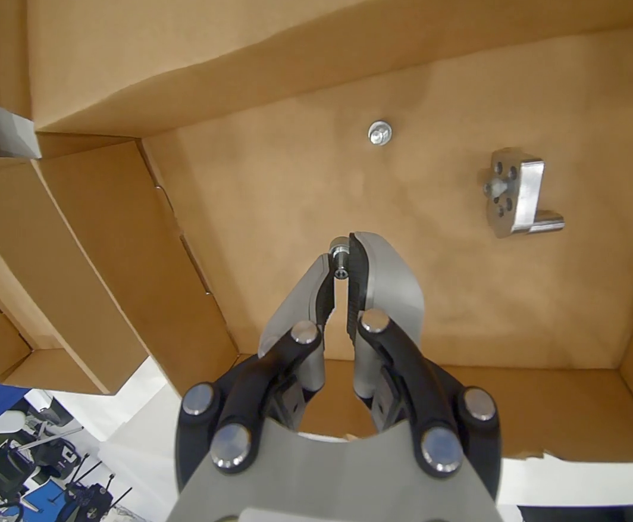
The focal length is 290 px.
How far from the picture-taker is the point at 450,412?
0.211 ft

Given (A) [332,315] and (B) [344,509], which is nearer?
(B) [344,509]

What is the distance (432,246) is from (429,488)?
0.139 meters

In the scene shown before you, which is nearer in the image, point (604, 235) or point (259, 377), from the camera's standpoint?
point (259, 377)

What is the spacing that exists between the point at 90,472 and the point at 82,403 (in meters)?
2.539

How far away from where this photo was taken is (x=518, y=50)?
115 mm

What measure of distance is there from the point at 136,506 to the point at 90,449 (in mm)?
802

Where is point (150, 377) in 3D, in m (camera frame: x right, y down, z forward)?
(-0.205, 0.145, 0.363)

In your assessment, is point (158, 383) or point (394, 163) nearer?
point (394, 163)

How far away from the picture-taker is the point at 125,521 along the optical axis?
8.294 ft

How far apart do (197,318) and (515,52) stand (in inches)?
10.14

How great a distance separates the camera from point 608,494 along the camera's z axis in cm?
24.2

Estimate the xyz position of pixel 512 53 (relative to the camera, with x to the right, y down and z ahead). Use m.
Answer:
(0.089, -0.094, 0.116)

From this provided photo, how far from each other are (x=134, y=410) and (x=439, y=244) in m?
0.492

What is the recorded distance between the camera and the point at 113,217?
175 mm

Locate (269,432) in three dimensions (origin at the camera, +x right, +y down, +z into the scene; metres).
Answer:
(-0.010, 0.038, 0.065)

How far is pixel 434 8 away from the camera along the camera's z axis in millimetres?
85

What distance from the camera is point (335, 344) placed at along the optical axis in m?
0.233

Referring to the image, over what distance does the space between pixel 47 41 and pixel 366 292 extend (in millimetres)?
184

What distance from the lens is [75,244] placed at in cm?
25.2

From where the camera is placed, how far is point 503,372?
194mm

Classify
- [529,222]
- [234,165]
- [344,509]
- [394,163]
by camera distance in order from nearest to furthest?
[344,509] < [529,222] < [394,163] < [234,165]

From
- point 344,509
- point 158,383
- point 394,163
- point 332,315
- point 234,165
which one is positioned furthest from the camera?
point 158,383
